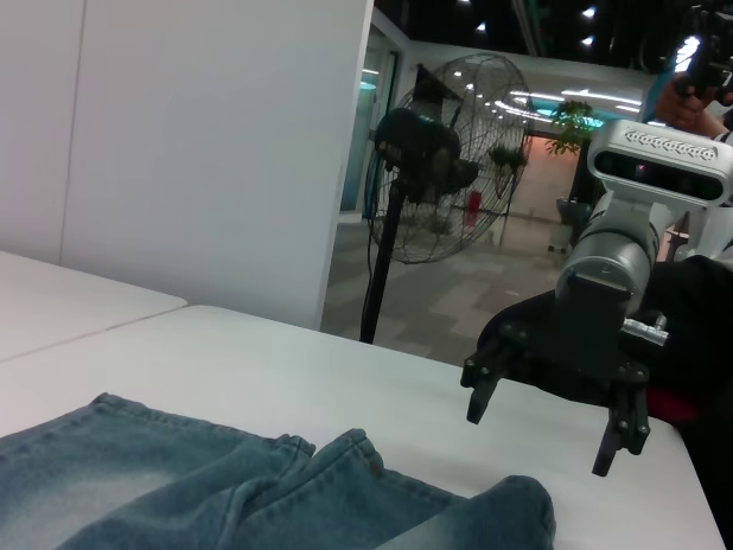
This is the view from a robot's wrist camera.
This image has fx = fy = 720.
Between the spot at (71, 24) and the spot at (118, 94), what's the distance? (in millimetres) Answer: Straight line: 115 mm.
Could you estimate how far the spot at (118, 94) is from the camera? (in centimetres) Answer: About 99.2 cm from the camera.
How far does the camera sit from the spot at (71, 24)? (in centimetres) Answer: Somewhere near 99.4 cm.
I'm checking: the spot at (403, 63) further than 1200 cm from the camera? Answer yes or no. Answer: no
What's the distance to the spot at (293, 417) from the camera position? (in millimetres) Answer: The depth is 604 mm.
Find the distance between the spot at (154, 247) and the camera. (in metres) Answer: The depth is 1.008 m.
